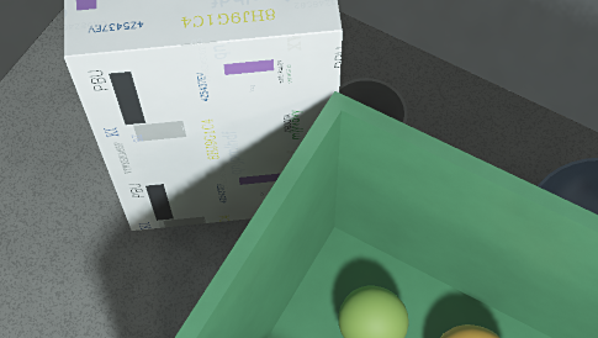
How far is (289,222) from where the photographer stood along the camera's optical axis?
76.3 cm

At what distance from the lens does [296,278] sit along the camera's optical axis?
2.914ft

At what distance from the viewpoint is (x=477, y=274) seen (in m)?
0.863

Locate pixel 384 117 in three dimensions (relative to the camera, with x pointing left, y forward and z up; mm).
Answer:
(-65, 749, 39)

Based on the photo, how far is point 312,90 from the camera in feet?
2.488

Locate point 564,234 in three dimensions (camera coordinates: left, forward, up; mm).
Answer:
(-199, 730, -49)

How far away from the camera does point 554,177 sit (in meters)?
0.927

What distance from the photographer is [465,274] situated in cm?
87.6

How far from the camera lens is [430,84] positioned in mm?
1023

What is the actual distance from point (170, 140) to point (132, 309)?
19.5 cm

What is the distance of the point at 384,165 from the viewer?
789mm

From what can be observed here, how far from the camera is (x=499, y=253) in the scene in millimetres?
808

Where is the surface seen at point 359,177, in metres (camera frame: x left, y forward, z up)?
(-0.051, 0.829, -0.007)
